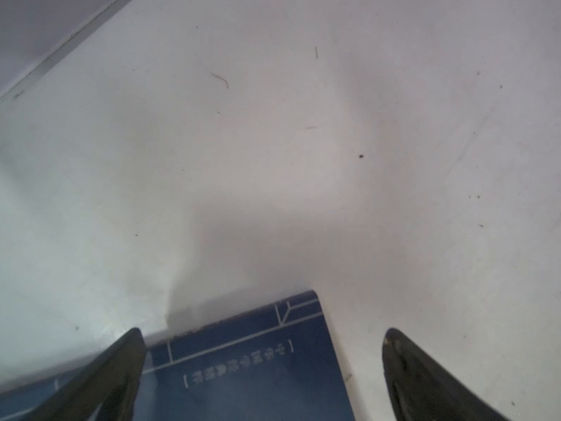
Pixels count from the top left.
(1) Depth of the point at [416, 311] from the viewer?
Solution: approx. 12.2 cm
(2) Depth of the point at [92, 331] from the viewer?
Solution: approx. 10.3 cm
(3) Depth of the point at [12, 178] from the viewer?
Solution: approx. 10.2 cm
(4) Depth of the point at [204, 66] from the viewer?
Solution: approx. 11.6 cm
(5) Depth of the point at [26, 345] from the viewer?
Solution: approx. 9.8 cm
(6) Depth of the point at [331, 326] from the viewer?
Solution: approx. 11.7 cm
